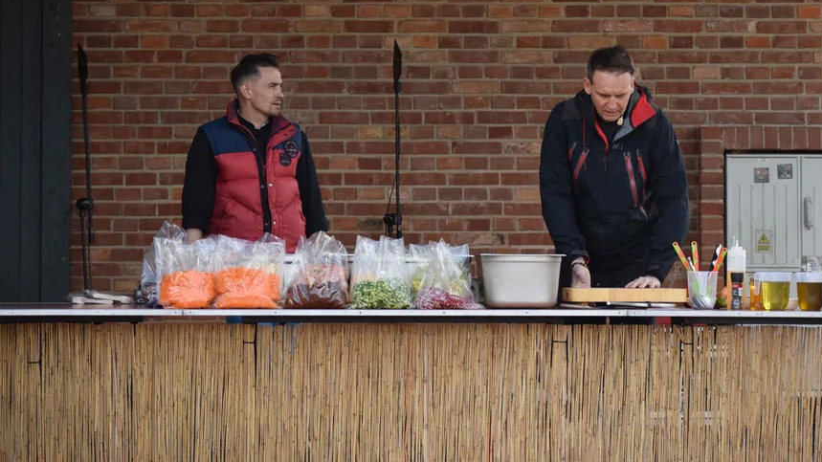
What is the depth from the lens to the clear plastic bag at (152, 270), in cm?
834.4
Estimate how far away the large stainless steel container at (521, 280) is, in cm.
796.9
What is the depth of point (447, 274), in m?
8.312
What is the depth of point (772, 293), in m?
8.258
